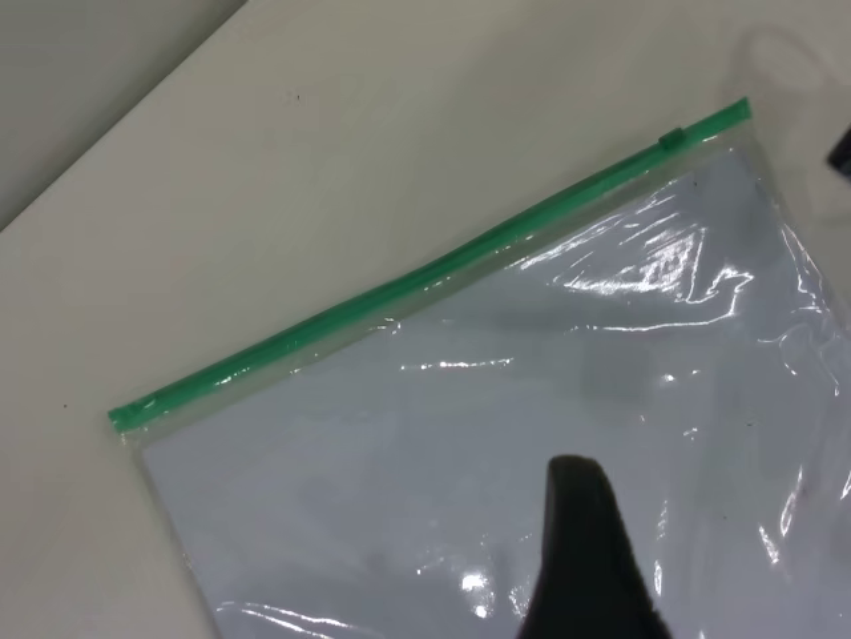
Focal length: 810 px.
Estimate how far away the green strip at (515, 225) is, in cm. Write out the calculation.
Actual span ≈ 32.8 cm
Opposite edges: (115, 425), (749, 109)
Span in pixels = √((749 - 115)² + (425 - 109)²) = 708 px
Distance from the camera = focal length · actual span / span in pixels = 810 · 32.8 / 708 = 37.5 cm
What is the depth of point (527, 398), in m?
0.367
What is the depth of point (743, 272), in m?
0.370
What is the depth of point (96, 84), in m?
0.373
